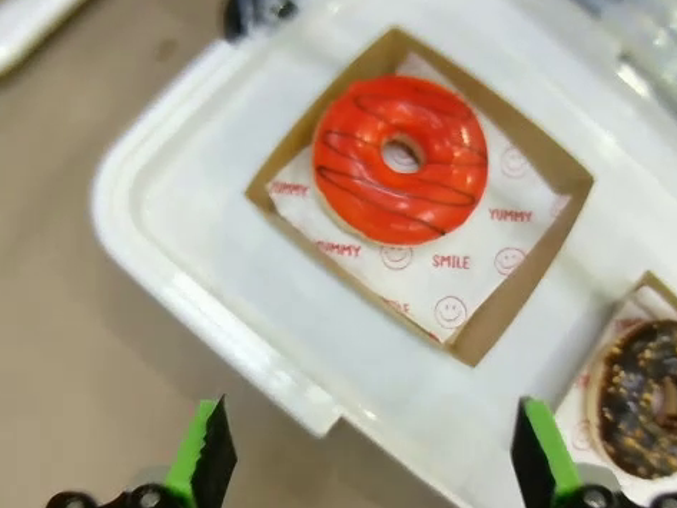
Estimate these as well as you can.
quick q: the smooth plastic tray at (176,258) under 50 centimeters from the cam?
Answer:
yep
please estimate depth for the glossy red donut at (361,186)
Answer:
~24.7 centimeters
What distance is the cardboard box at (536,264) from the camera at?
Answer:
~26.3 centimeters
